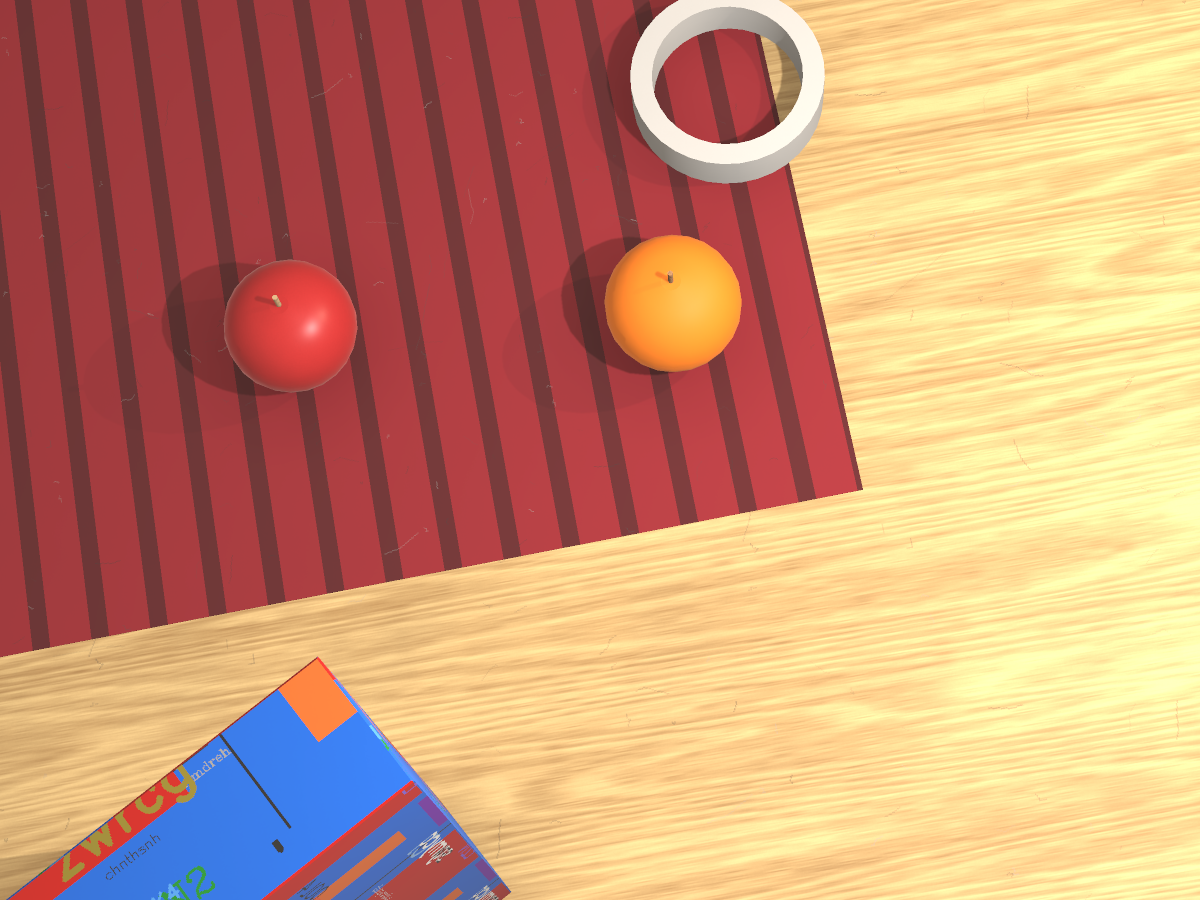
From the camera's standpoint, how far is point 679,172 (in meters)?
1.197

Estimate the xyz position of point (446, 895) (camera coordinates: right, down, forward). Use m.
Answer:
(-0.065, 0.187, 0.991)

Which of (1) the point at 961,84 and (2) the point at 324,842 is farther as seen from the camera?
(1) the point at 961,84

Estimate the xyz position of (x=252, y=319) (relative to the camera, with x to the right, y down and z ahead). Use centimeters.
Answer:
(-16.6, -6.2, 112.6)

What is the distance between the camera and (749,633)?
1125mm

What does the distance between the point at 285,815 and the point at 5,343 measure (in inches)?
19.19

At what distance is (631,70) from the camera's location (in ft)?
3.901

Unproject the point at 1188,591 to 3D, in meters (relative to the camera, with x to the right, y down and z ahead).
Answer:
(0.279, 0.067, 1.118)

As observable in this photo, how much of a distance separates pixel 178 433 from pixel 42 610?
0.358 ft

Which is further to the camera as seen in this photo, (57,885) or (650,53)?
(650,53)

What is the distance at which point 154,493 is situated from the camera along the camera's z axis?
1.164m

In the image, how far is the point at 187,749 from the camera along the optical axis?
1126 millimetres

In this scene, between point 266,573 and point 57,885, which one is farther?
point 266,573

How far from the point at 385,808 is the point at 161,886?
0.078 metres

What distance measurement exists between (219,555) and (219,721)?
8.2 centimetres

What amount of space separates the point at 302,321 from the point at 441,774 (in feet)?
0.739

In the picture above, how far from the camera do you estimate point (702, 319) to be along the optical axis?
111.5 centimetres

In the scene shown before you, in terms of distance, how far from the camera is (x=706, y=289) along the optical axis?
1116mm

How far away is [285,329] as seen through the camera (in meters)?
1.123

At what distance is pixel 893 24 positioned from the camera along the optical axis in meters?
1.214

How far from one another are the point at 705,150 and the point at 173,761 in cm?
39.6
